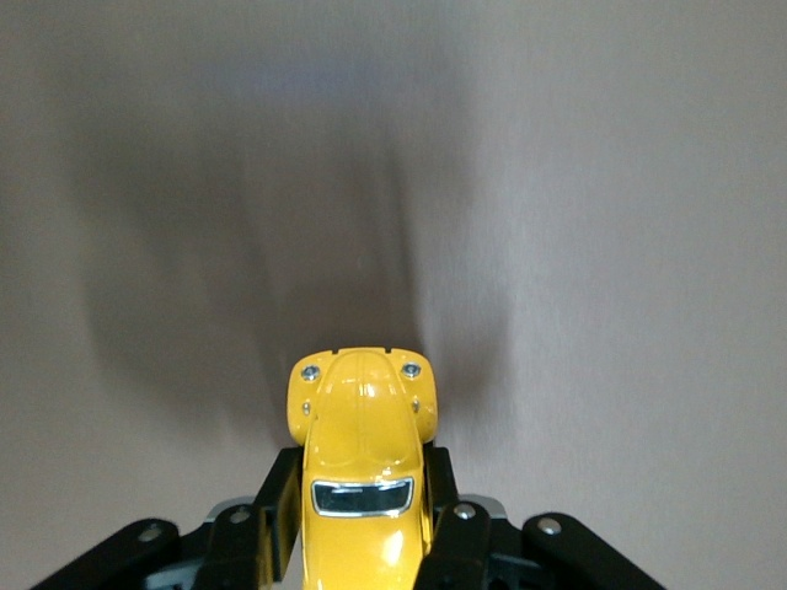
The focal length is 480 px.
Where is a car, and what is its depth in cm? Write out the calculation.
Location: (362, 405)
Edges: (303, 468), (423, 468)
Size in the image = 423 - 303 = 120 px
Real size ≈ 3.4 cm
Depth = focal length × real size / size in the image = 480 × 3.4 / 120 = 13.6 cm
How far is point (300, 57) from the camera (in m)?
0.15
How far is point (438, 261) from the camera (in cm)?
15.9
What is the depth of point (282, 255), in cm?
15.8
